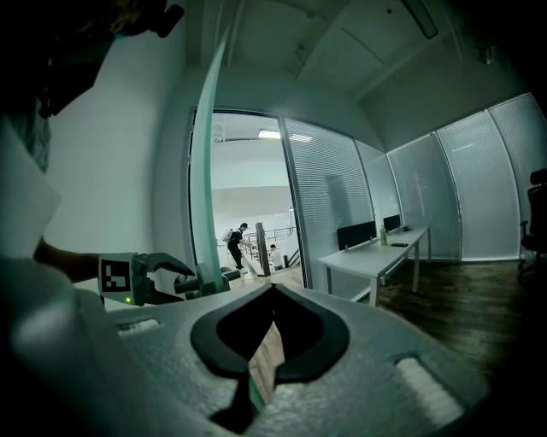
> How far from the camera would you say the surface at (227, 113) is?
99.8 cm from the camera.
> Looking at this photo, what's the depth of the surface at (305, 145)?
129.4 cm.
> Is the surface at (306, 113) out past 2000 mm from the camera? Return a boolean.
False
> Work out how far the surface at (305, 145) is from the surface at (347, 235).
109.1 cm
